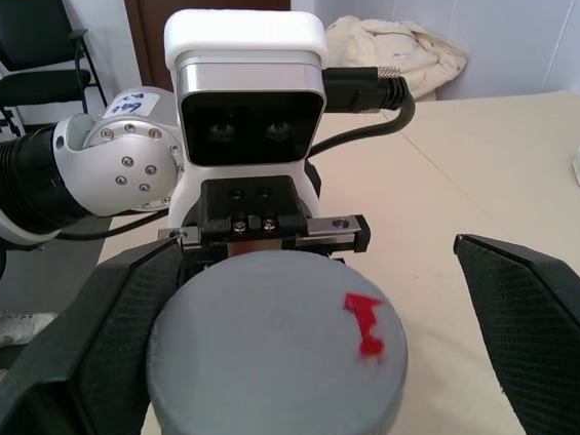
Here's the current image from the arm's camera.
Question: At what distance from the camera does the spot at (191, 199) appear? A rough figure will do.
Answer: Approximately 6 in

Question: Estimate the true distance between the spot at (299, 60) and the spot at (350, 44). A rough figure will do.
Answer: Approximately 43 in

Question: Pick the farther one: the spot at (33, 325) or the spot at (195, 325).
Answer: The spot at (33, 325)

